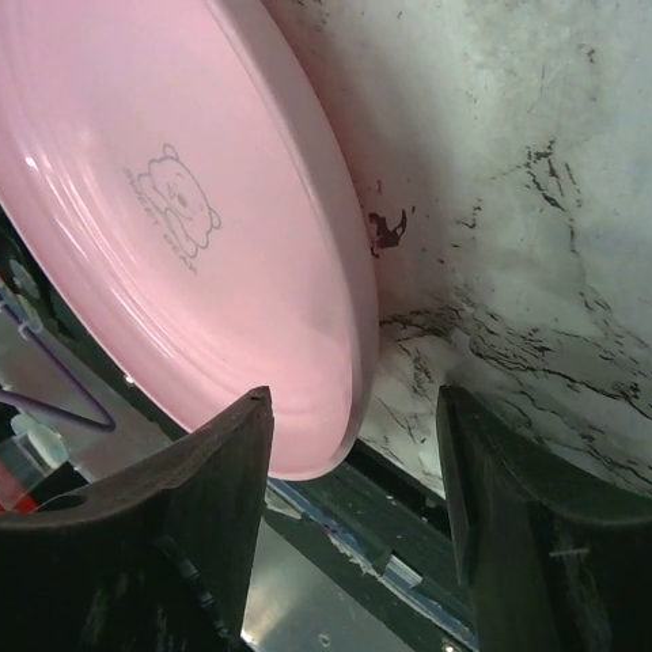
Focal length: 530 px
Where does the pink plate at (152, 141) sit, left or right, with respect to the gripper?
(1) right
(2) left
2
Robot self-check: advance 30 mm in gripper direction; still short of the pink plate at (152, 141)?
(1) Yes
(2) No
1
